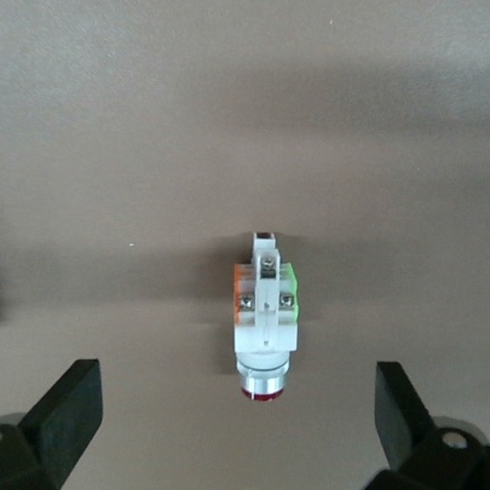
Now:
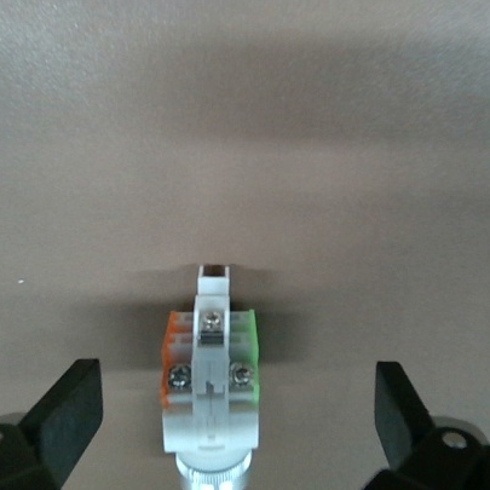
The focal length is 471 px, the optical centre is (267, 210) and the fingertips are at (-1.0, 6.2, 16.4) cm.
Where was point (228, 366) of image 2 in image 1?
[279, 292]
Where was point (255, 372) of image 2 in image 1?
[295, 298]
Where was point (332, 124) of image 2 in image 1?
[348, 126]
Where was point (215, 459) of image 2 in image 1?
[267, 360]
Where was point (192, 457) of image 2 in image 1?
[250, 360]
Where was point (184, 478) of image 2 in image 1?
[243, 376]
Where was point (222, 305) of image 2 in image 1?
[273, 254]
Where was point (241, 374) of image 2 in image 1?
[286, 299]
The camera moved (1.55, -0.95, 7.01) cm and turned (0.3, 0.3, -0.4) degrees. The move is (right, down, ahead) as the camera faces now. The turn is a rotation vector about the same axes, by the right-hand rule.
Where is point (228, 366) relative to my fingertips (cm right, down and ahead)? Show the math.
In image 1: (279, 292)
Lens distortion: small
With the camera's turn undone = (279, 292) rotated by (-0.3, -0.3, 0.4) degrees = (276, 295)
Disparity in y = 295 - 366 = -71 px
Pixels from centre = 295 - 210 = 85 px
Depth = (focal length × move down - pixels from centre × move ahead) / disparity = (471 × (-0.95) - 85 × 7.01) / (-71) = (-447.45 - 595.85) / (-71) = -1043.3 / (-71) = 14.7 cm
Right of the camera = (x - centre x) × depth / focal length = (228 - 267) × 14.7 / 471 = -1.2 cm
Down from the camera = (y - centre y) × depth / focal length = (366 - 210) × 14.7 / 471 = 4.9 cm
From the fingertips = (right, down, depth) - fingertips = (-1.2, 4.9, 14.7) - (-1.0, 6.2, 16.4) = (-0.2, -1.3, -1.7) cm
Between the fingers? maybe
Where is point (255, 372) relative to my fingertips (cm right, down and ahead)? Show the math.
In image 1: (295, 298)
Lens distortion: small
With the camera's turn undone = (295, 298) rotated by (-0.3, -0.3, 0.4) degrees = (292, 301)
Disparity in y = 301 - 372 = -71 px
Pixels from centre = 301 - 210 = 91 px
Depth = (focal length × move down - pixels from centre × move ahead) / disparity = (471 × (-0.95) - 91 × 7.01) / (-71) = (-447.45 - 637.91) / (-71) = -1085.36 / (-71) = 15.3 cm
Right of the camera = (x - centre x) × depth / focal length = (255 - 267) × 15.3 / 471 = -0.4 cm
Down from the camera = (y - centre y) × depth / focal length = (372 - 210) × 15.3 / 471 = 5.3 cm
From the fingertips = (right, down, depth) - fingertips = (-0.4, 5.3, 15.3) - (-1.0, 6.2, 16.4) = (0.6, -0.9, -1.1) cm
Between the fingers? maybe
